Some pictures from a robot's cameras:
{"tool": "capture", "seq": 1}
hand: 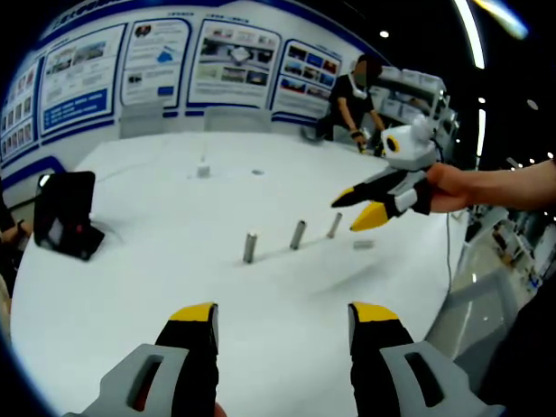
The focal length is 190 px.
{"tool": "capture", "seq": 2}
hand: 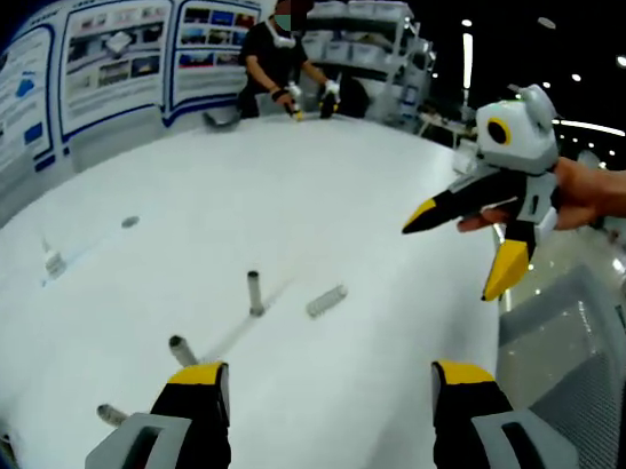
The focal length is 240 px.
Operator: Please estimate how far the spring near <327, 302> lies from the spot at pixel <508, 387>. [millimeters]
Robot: 342 mm
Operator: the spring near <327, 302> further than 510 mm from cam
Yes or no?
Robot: No
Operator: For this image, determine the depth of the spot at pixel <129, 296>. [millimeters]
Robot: 233 mm
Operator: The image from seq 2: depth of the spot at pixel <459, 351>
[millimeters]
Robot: 222 mm
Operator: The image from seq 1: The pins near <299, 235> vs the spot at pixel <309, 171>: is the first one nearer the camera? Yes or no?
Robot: Yes
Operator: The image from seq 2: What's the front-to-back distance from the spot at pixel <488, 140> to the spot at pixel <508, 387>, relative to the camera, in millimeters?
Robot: 61 mm
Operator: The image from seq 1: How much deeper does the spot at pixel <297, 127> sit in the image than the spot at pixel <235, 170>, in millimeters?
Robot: 1938 mm
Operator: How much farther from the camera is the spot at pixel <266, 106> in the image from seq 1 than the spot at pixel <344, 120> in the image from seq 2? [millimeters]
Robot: 693 mm
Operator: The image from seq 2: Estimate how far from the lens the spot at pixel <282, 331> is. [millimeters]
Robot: 235 mm
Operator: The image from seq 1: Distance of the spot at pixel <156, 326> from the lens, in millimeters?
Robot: 165 mm
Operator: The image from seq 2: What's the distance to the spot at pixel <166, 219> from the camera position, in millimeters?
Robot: 368 mm
